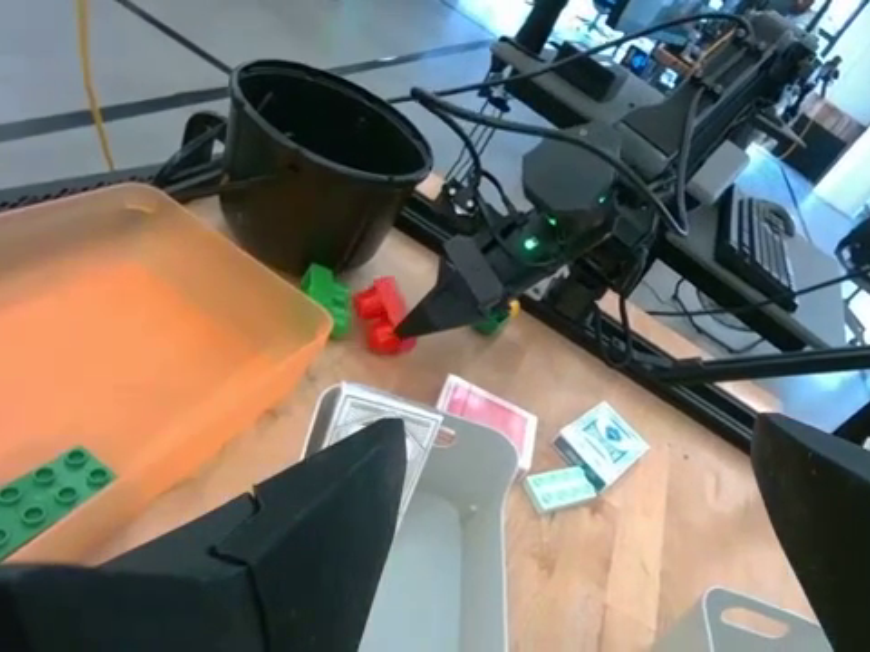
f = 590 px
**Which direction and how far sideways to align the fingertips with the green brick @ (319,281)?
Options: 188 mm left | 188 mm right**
188 mm left

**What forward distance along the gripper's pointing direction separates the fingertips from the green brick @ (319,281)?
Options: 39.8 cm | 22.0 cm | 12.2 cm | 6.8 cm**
39.8 cm

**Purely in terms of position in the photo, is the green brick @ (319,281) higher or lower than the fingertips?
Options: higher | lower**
higher

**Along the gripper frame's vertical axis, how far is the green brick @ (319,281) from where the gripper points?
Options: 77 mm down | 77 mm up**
77 mm down

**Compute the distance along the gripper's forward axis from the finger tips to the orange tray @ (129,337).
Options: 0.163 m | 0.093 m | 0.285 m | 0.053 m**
0.285 m

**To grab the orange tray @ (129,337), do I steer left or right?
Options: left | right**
left

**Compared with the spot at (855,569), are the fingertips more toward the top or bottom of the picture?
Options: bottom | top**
top

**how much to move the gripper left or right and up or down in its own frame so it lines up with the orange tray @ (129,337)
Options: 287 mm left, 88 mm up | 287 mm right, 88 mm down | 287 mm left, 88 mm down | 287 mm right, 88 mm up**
287 mm left, 88 mm down

